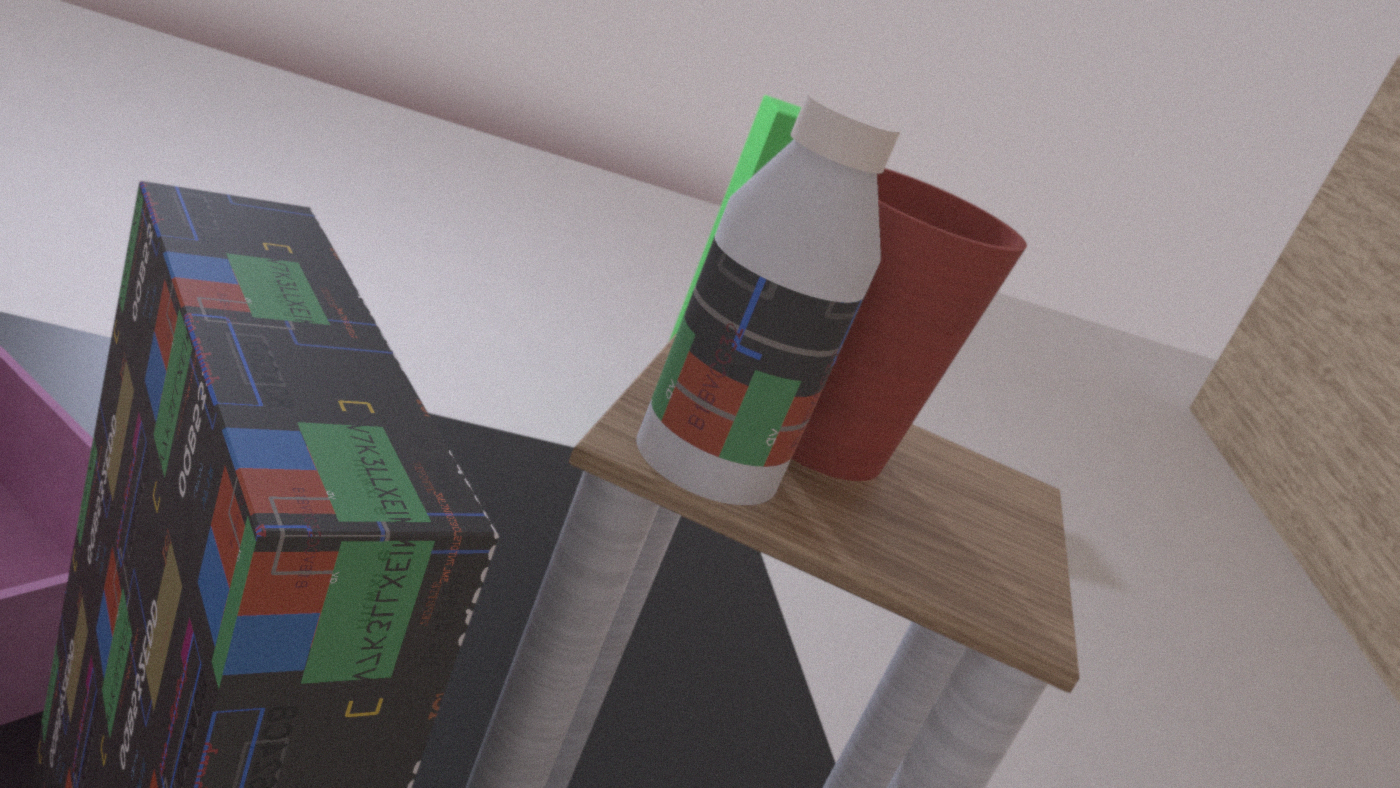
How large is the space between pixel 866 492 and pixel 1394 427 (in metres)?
3.854

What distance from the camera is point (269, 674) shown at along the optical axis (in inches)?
10.98

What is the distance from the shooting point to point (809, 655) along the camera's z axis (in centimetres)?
242.5

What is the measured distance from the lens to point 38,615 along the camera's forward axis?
0.526 meters

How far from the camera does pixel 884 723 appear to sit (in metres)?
0.527

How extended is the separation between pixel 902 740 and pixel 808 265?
0.264 m

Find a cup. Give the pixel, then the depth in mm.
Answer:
[906,323], 399 mm

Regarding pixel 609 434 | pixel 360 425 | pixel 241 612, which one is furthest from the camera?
pixel 609 434

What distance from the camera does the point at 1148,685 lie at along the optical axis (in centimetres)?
282.1

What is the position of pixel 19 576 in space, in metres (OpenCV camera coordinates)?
(-0.351, 0.094, 0.622)

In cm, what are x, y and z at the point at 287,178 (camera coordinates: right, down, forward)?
(-126.6, -66.2, 370.4)

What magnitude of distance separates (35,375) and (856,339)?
24.40 inches

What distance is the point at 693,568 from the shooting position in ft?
2.852

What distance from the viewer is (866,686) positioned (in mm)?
2400

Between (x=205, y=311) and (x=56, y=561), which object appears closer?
(x=205, y=311)

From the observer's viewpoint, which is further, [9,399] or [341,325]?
[9,399]

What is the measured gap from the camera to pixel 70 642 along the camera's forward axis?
0.445 m

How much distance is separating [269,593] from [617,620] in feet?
0.943
